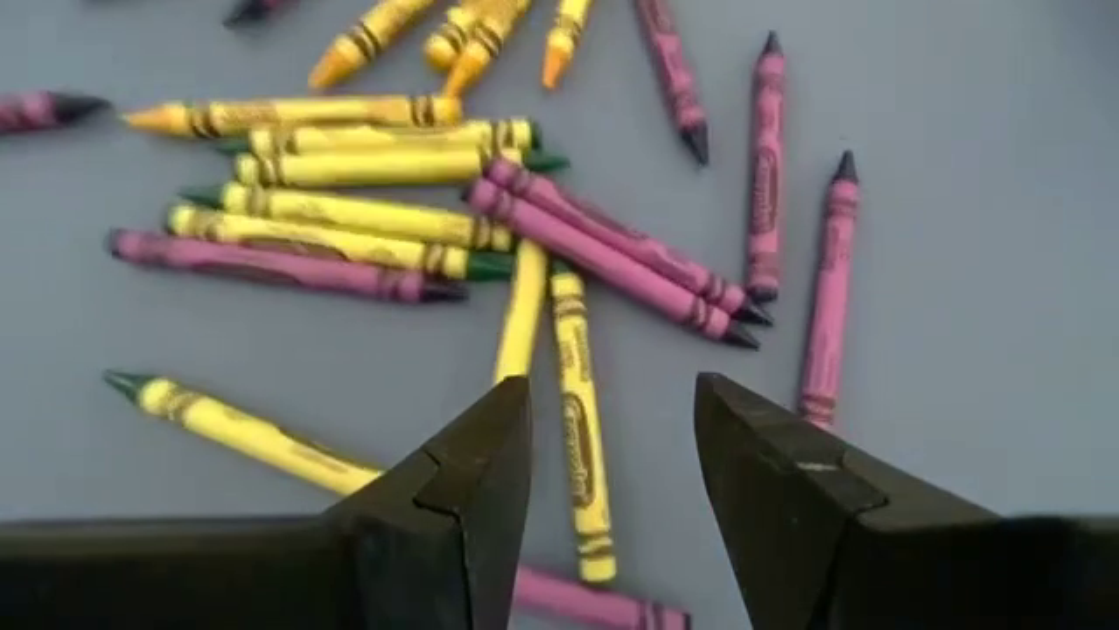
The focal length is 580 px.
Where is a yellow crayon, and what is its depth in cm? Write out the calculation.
Pixel: (577, 422)
Opposite edges: (564, 271), (599, 584)
Apparent span = √((599 - 564)² + (584 - 271)²) = 315 px
Actual span ≈ 8.0 cm
Distance = focal length · actual span / apparent span = 580 · 8.0 / 315 = 14.7 cm
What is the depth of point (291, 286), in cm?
15.4
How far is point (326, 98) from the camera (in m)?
0.17
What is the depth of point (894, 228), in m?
0.18
